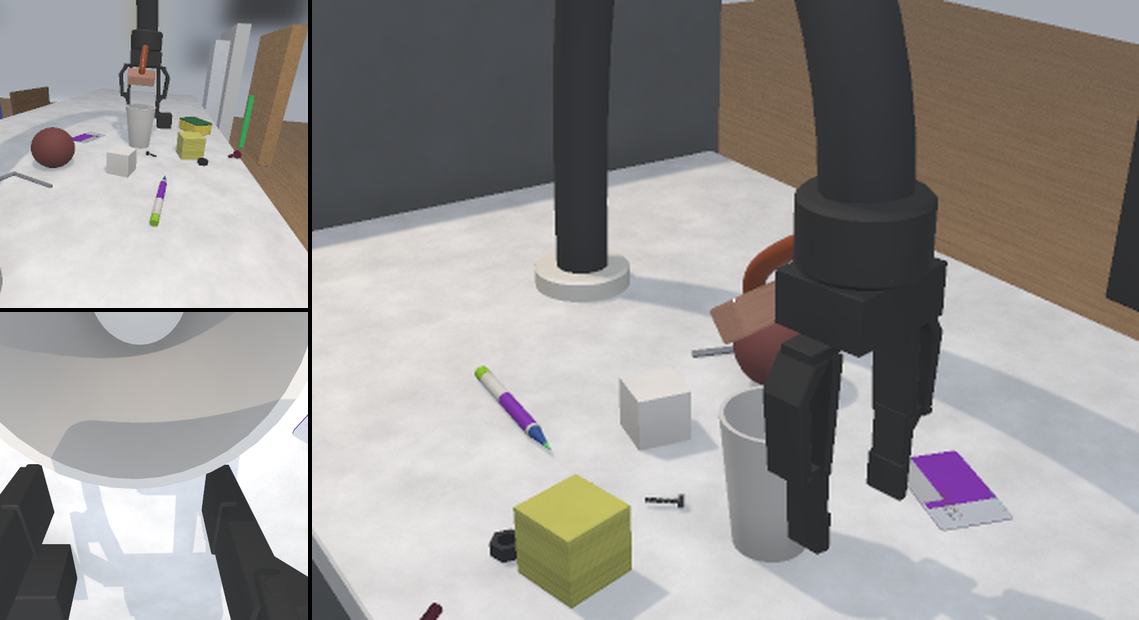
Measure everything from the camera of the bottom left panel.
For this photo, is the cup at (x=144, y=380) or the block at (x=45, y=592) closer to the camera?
The nearer one is the cup.
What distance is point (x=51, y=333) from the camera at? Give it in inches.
The depth is 3.4 in.
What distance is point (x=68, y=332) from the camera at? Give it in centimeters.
9.8 cm or so.
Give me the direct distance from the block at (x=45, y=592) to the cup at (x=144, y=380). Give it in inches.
6.2 in or so.
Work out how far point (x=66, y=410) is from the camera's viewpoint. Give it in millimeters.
Depth: 77 mm.
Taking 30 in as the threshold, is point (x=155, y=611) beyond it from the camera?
No
